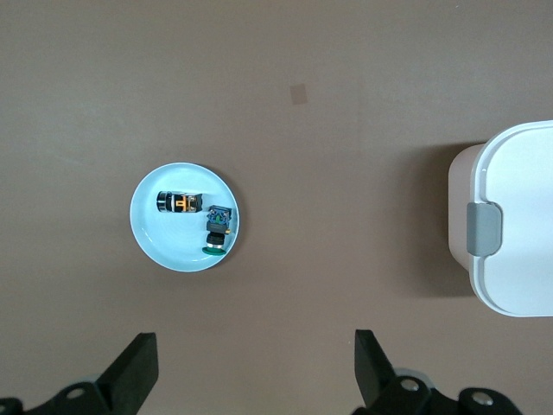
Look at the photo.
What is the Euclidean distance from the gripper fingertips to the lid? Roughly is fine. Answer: Around 36 cm
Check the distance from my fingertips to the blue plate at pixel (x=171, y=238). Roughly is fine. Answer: Around 45 cm
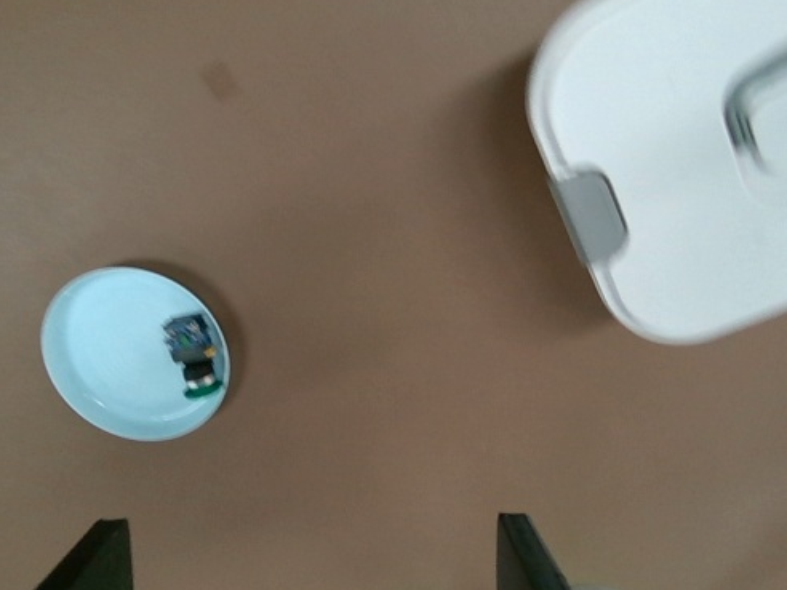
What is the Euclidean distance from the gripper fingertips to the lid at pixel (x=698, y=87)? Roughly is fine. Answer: Around 35 cm
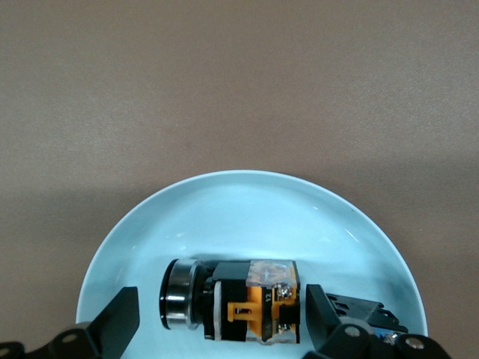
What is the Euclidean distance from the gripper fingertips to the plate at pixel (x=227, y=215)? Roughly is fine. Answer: Around 4 cm
